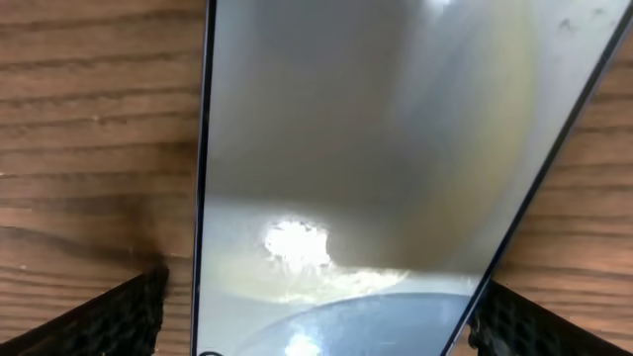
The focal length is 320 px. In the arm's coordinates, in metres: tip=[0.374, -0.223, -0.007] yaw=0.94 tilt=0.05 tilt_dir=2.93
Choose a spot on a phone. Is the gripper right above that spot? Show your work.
Phone: pixel (392, 107)
Spot straight below the gripper: (314, 292)
Offset right in the picture ≈ 0.017 m
Offset up in the picture ≈ 0.055 m
Picture right, in the arm's axes = (cos(yaw), sin(yaw)) = (cos(0.94), sin(0.94)) = (0.590, 0.808)
Picture up, in the arm's axes = (-sin(yaw), cos(yaw)) = (-0.808, 0.590)
Move = offset right × picture right + offset up × picture up = 0.017 × (0.590, 0.808) + 0.055 × (-0.808, 0.590) = (-0.034, 0.046) m
Goal = tip + move = (0.374, -0.223) + (-0.034, 0.046) = (0.340, -0.177) m
Distance to move = √((-0.034)² + 0.046²) = 0.057 m
Lined up (within 0.02 m)? 0.057 ≥ 0.02, so no
